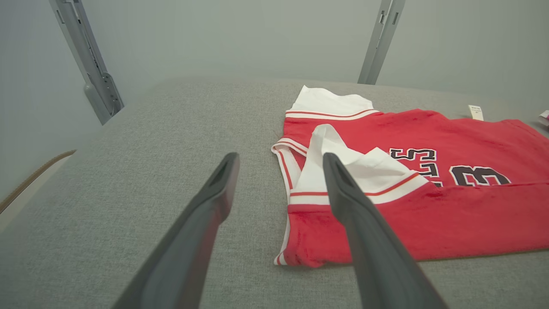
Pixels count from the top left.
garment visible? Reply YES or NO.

YES

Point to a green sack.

I don't see the green sack anywhere in the frame.

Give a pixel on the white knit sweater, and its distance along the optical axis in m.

I don't see any white knit sweater in this image.

